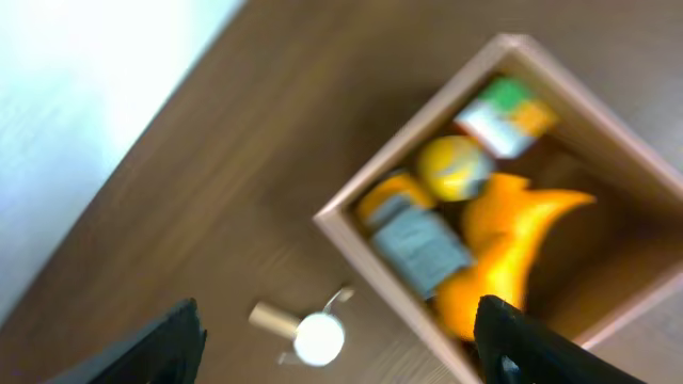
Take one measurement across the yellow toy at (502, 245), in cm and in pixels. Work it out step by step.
Physical size ≈ 13.0 cm
Edges: (448, 327), (539, 190)
Size in pixels = √((539 − 448)² + (327 − 190)²) = 164 px
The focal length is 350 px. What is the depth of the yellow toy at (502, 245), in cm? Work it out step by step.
Depth = focal length × physical size / size in pixels = 350 × 13.0 / 164 = 27.7 cm
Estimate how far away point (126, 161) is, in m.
0.436
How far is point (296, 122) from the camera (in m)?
0.378
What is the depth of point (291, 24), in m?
0.377
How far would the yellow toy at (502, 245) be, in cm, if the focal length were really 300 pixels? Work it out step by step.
Depth = focal length × physical size / size in pixels = 300 × 13.0 / 164 = 23.8 cm
